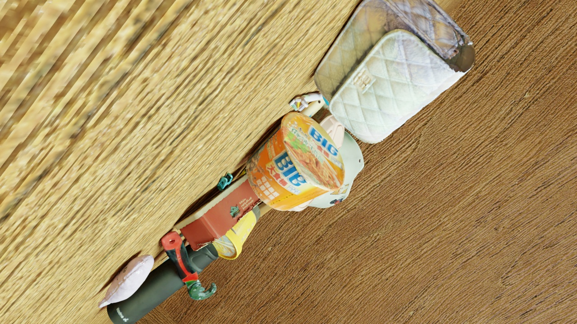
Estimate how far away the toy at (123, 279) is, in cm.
65.0
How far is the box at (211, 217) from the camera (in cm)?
74.2
